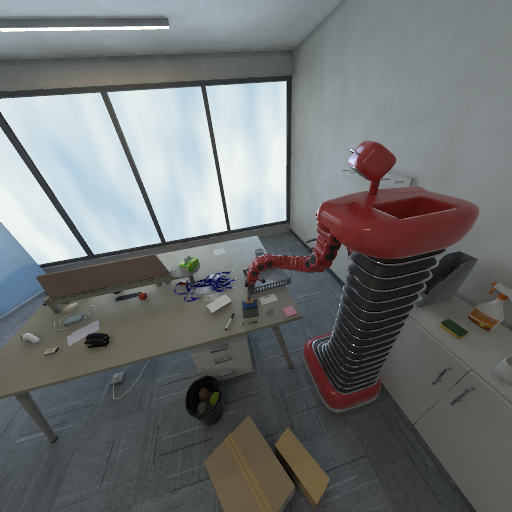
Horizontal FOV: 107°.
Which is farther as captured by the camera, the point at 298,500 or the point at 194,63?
the point at 194,63

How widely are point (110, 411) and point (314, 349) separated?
1.749 meters

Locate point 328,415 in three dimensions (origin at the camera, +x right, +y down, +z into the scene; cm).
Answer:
(54.0, 118.8, 141.0)

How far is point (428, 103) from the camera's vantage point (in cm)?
118.7

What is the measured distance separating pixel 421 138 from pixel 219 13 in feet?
6.491

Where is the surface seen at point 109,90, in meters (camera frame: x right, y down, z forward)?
(-1.826, -2.063, 2.358)

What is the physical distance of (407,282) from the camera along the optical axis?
0.799 meters

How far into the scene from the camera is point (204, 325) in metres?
1.276

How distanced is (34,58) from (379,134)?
3.685 m

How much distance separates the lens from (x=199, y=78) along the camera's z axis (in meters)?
2.483

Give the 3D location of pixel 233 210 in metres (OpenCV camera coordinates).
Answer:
(-0.425, -0.859, 3.570)

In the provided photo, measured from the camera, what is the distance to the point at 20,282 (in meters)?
2.702

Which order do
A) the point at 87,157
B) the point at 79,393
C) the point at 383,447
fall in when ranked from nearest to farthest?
the point at 383,447 → the point at 79,393 → the point at 87,157

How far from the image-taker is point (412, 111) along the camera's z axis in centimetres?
128.4

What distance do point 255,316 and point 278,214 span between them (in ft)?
9.401

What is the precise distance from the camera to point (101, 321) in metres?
1.384

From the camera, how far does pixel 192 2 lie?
4.850ft

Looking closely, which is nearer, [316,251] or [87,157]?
[316,251]

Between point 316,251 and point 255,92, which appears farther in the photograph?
point 255,92

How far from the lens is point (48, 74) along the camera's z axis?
217.0 cm

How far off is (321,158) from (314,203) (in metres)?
0.609

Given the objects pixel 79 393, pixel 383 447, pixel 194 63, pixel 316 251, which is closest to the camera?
pixel 316 251

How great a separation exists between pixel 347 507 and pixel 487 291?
1.463 meters
